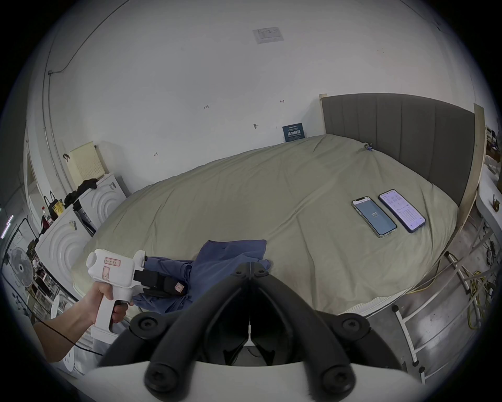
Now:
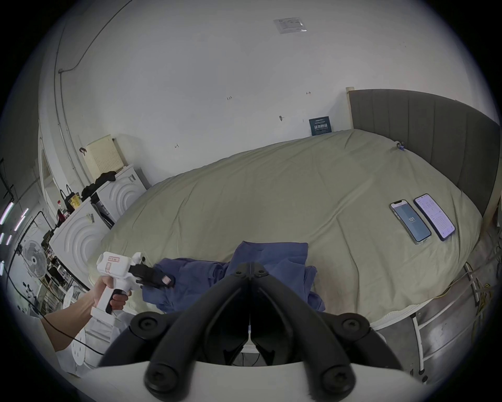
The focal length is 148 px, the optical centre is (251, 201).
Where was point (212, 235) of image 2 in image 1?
[183, 237]
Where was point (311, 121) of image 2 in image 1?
[284, 128]
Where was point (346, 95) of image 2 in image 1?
[319, 102]
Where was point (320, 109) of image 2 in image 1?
[294, 116]
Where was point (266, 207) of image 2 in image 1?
[232, 209]
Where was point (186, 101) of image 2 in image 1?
[165, 109]
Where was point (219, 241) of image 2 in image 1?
[189, 242]
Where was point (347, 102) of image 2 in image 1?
[320, 109]
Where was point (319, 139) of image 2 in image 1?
[291, 145]
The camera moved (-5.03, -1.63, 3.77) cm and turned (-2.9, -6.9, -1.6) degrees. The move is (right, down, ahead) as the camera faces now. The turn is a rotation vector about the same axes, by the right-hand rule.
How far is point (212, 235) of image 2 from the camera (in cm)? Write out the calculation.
Match in image 1: (183, 237)
Lens distortion: too large to triangulate
Estimated depth ~ 44.1 cm
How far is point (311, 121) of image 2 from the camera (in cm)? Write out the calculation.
Match in image 1: (284, 128)
Lens distortion: too large to triangulate
Estimated depth ~ 102.5 cm
